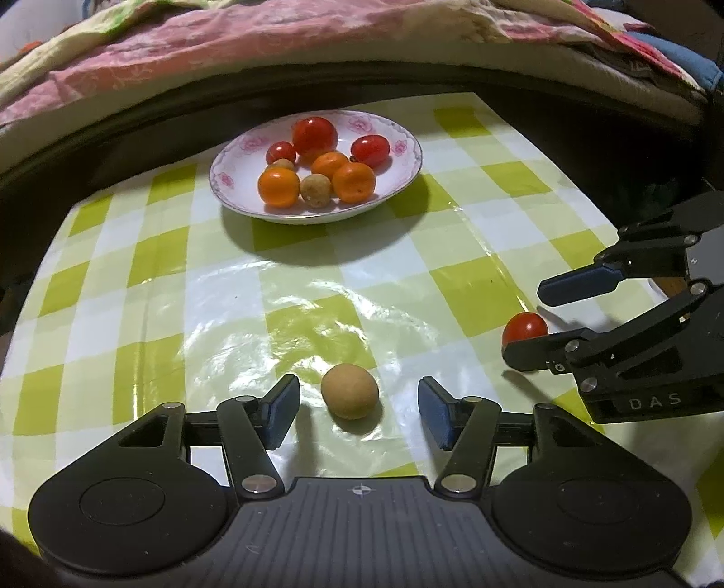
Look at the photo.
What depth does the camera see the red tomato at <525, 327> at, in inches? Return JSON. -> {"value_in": 6.7}
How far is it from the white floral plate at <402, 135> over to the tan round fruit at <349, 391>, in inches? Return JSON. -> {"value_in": 9.4}
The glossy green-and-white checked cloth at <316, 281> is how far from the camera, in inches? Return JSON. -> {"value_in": 8.8}
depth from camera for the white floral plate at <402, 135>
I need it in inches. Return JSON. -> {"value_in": 11.1}
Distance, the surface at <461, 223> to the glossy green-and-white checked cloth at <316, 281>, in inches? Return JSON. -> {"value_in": 4.9}
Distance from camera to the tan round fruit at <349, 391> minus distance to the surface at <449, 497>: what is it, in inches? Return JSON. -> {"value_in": 3.8}
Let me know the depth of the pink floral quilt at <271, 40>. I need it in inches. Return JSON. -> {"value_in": 9.6}
